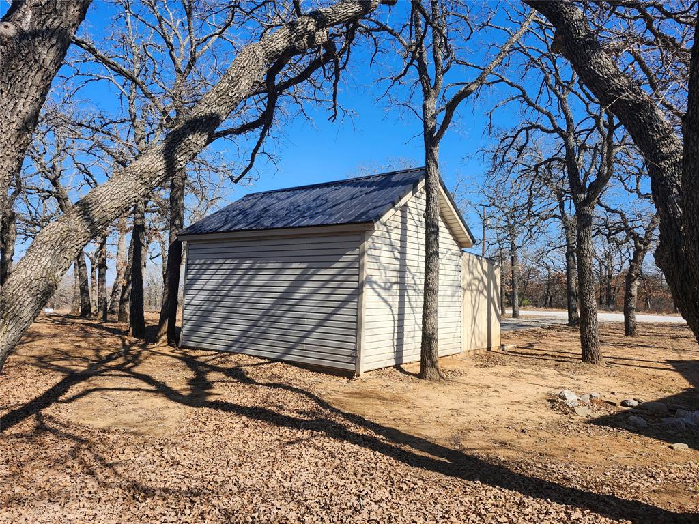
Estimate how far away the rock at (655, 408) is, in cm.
599.5
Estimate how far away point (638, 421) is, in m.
5.191
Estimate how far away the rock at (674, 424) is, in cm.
513.8
